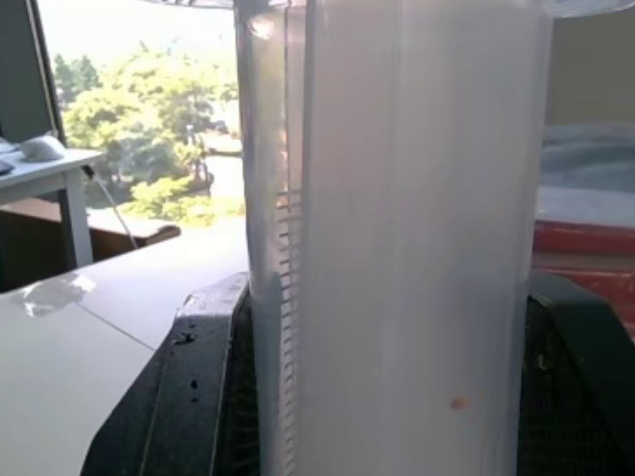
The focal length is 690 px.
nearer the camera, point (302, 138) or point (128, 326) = point (302, 138)
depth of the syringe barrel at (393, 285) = 7.4 centimeters
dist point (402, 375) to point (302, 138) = 2.8 centimeters
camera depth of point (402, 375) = 7.5 centimeters
